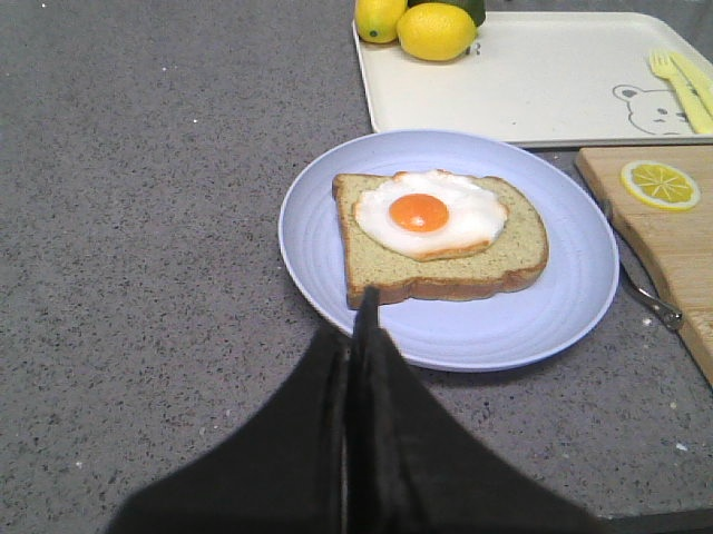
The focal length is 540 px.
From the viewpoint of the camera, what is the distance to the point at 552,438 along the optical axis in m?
0.300

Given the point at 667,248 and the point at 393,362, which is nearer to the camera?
the point at 393,362

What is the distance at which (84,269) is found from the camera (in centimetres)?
37.0

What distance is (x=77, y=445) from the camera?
0.939 ft

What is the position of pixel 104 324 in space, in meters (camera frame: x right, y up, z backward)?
(-0.156, -0.051, -0.339)

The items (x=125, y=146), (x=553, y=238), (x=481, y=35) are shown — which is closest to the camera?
(x=553, y=238)

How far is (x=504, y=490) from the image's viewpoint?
0.064 metres

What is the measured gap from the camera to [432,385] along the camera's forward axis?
1.050 feet

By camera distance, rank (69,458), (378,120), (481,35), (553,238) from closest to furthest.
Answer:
(69,458) → (553,238) → (378,120) → (481,35)

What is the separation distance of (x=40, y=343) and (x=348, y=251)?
0.633 ft

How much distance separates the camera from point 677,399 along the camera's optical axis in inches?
12.56

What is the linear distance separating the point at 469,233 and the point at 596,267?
8.7 centimetres

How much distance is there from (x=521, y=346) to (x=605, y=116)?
0.308 m

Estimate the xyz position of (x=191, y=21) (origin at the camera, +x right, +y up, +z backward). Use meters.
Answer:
(-0.195, 0.259, -0.645)

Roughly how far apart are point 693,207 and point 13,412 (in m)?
0.469

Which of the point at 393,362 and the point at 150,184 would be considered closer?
the point at 393,362

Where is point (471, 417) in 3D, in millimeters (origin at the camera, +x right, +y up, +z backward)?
(64, -98, -307)

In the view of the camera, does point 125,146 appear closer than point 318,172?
No

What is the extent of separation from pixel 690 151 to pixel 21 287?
52.3 cm

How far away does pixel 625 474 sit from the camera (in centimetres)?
28.7

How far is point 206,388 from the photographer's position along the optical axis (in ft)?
1.022

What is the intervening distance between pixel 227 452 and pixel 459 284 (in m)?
0.289

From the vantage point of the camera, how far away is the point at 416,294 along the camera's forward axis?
1.162ft
